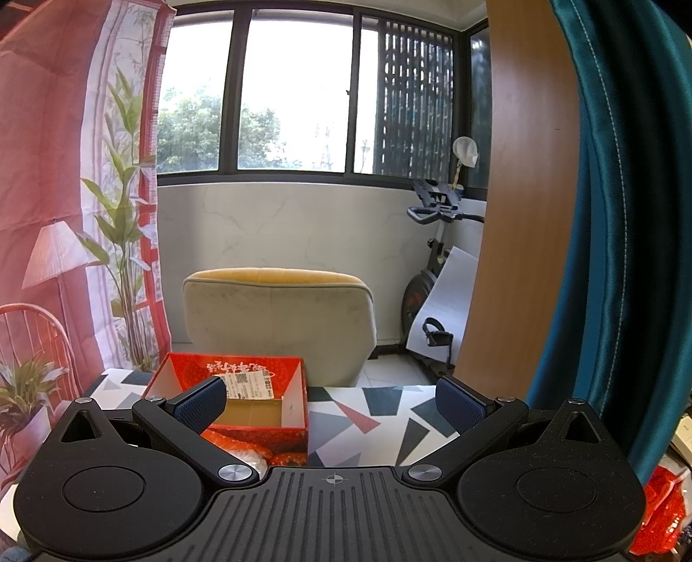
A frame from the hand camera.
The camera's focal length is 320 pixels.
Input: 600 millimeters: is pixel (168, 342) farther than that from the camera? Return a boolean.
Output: True
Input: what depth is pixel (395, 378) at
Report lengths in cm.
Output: 176 centimeters.
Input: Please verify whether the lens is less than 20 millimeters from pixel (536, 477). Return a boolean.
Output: False
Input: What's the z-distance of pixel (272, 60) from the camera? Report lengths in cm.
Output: 158 centimeters.
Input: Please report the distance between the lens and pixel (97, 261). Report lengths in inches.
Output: 27 inches.
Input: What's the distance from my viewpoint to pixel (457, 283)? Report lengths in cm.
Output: 143 centimeters.
